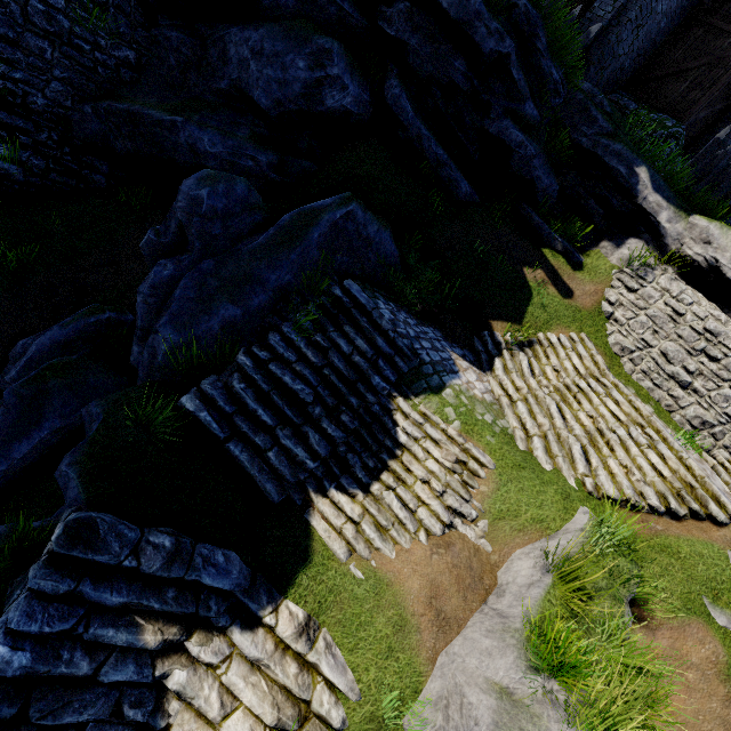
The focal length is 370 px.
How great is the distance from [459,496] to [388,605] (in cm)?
205

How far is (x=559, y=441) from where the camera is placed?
297 inches

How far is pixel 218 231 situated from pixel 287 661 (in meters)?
6.81

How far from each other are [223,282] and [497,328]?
7.34 metres

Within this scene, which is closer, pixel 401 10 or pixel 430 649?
pixel 430 649

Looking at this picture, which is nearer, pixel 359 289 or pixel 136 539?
pixel 136 539

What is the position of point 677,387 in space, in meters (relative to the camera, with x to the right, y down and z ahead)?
(8.72, 0.62, 10.20)

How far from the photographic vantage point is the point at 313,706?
14.2 feet

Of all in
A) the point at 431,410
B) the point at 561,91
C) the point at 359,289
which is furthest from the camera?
the point at 561,91

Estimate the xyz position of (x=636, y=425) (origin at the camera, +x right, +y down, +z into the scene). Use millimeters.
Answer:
(6140, 1357, 8273)

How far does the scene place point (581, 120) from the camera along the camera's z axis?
10.5 meters

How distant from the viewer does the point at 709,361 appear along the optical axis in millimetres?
9875

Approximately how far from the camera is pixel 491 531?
5.94m

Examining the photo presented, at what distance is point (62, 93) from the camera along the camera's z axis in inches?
335

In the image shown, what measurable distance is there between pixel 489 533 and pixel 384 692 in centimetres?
262

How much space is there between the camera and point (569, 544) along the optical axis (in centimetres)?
548

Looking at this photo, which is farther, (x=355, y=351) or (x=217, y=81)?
(x=217, y=81)

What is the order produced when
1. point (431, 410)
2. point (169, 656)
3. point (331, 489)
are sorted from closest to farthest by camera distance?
point (169, 656), point (331, 489), point (431, 410)

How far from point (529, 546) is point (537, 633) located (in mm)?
1464

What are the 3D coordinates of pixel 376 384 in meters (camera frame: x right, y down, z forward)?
(0.21, 0.36, 6.94)

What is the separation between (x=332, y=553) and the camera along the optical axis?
17.6 ft

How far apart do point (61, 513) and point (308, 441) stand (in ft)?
13.0

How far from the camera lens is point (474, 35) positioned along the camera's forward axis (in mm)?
8328
